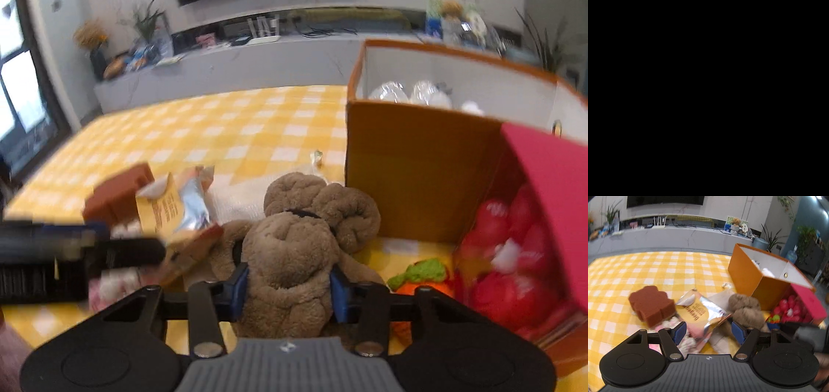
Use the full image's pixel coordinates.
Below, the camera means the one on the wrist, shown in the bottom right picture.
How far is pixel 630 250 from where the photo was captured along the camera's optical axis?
1288 mm

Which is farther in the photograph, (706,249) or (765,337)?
(706,249)

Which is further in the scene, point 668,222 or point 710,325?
point 668,222

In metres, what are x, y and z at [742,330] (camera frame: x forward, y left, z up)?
(0.109, -0.035, -0.034)

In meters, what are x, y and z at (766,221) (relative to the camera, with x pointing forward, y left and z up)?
(1.478, -1.054, 1.378)

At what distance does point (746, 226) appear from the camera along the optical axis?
1517mm

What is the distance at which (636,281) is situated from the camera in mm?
298

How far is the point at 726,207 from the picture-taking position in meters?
1.30

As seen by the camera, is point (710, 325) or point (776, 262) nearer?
point (710, 325)

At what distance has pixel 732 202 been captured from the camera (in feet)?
4.07

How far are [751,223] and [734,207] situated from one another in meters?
0.43

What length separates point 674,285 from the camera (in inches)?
12.35

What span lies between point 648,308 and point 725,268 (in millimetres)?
331

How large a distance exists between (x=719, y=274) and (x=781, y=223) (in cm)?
222.7

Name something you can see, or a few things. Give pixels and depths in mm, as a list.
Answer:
- foil snack bag [699, 310]: 225 mm
- brown flower-shaped sponge [651, 304]: 203 mm

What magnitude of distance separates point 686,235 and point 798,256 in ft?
8.01

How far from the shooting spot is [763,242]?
4.466ft

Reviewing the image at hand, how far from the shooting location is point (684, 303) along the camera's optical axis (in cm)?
22.6
